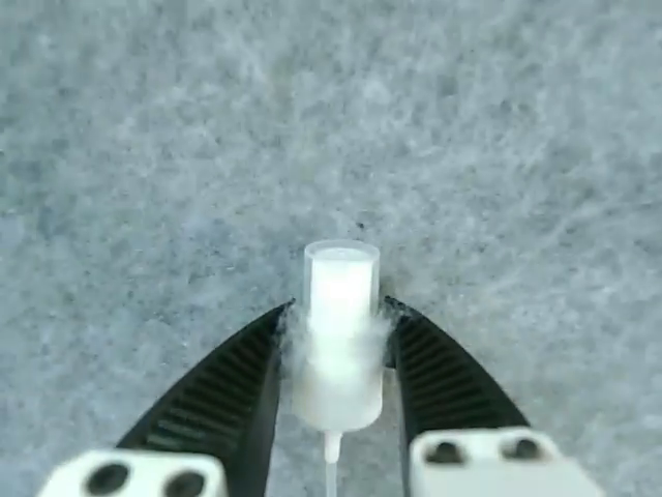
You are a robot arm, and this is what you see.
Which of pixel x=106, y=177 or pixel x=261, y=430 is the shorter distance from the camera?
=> Pixel x=261, y=430, it seems.
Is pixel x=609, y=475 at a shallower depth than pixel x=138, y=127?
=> Nope
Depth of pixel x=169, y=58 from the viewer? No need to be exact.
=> It's roughly 11 centimetres from the lens.
